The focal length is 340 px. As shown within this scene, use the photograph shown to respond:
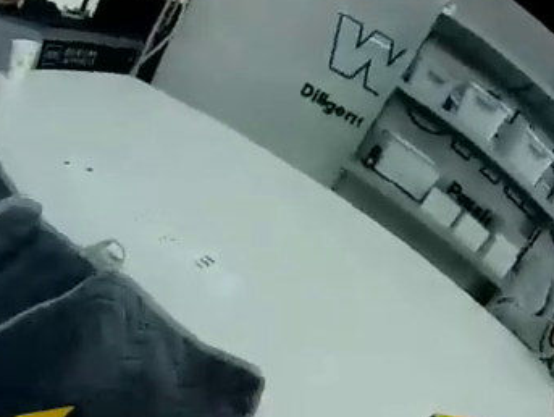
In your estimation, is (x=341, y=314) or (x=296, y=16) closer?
(x=341, y=314)

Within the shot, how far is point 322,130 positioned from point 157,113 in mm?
1917

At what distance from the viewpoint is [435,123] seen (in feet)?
7.370

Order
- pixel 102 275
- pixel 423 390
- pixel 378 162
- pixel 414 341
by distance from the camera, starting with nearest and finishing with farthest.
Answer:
pixel 102 275 < pixel 423 390 < pixel 414 341 < pixel 378 162

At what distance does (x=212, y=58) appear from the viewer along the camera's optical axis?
8.221 feet

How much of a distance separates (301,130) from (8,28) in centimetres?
225.7

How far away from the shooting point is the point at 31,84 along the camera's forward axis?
56.0 centimetres

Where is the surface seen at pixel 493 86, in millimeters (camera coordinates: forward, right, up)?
(1995, 1551, 930)

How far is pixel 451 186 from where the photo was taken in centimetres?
231.0

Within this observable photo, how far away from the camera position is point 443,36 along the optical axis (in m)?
1.929

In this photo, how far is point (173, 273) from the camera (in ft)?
1.031

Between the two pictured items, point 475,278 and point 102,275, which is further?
point 475,278

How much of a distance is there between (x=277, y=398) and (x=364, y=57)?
250.1 cm

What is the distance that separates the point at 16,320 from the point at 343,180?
2.296m

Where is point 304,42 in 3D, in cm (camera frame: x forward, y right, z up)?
(237.1, 22.9, 125.5)

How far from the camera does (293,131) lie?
2.575m

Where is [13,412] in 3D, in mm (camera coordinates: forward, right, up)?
(119, -142, -106)

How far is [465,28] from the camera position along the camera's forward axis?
1.536 metres

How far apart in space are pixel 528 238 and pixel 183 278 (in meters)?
2.777

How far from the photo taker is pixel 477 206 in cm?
226.7

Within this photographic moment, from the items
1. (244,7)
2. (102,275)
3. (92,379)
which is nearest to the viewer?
(92,379)

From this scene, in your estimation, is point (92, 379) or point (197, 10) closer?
point (92, 379)

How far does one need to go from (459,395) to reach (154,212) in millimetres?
480
